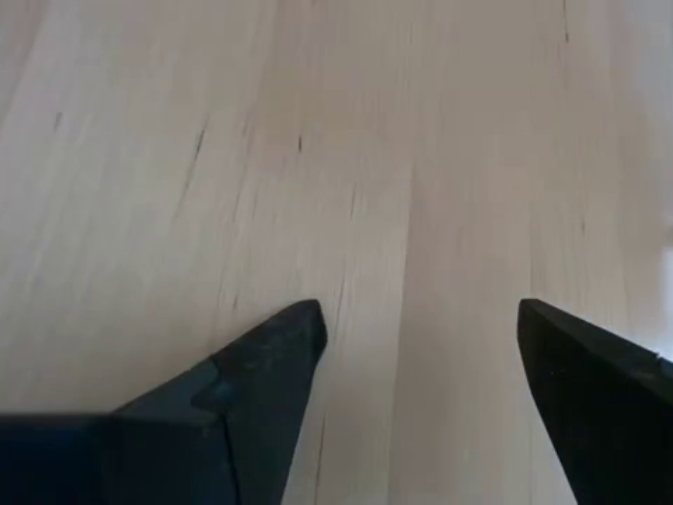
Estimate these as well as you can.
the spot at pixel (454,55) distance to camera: 14.3 cm.
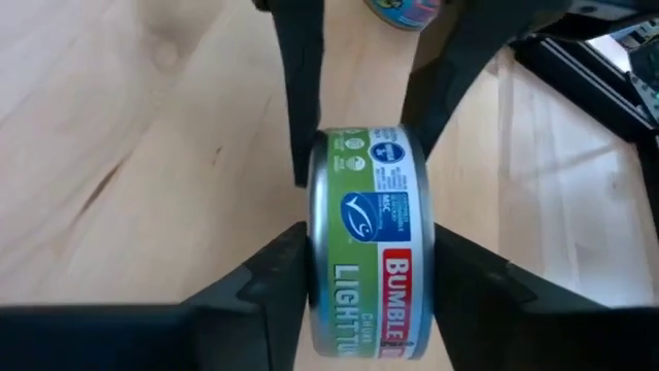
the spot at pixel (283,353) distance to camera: 7.7 cm.
